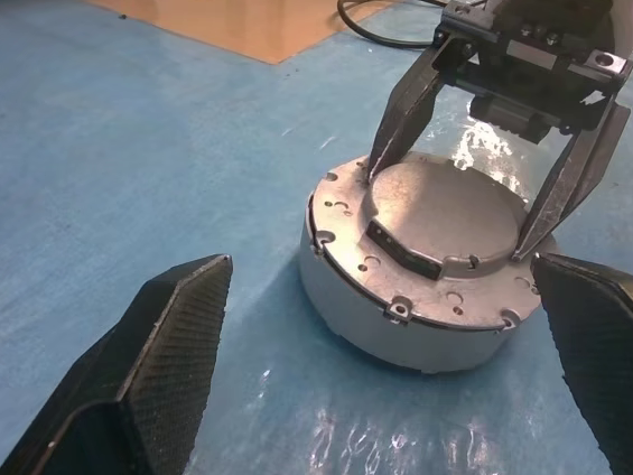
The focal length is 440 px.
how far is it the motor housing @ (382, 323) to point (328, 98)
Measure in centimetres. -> around 21.1 cm
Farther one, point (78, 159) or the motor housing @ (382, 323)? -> point (78, 159)
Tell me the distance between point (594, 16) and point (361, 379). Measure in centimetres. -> around 16.0 cm
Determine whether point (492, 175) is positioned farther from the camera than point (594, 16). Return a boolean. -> true
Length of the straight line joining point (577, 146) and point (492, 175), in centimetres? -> around 10.4 cm
